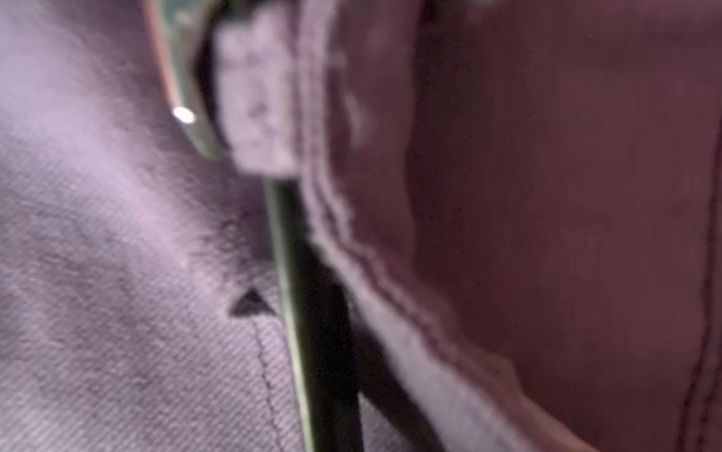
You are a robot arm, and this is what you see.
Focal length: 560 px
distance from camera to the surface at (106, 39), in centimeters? about 9.7 cm
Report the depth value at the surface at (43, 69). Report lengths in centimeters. about 10.0 cm
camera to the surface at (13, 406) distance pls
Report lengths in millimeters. about 118 mm
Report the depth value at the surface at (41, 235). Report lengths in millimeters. about 114 mm
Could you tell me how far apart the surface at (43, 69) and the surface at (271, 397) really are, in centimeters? about 6.7 cm
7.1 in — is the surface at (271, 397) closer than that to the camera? yep
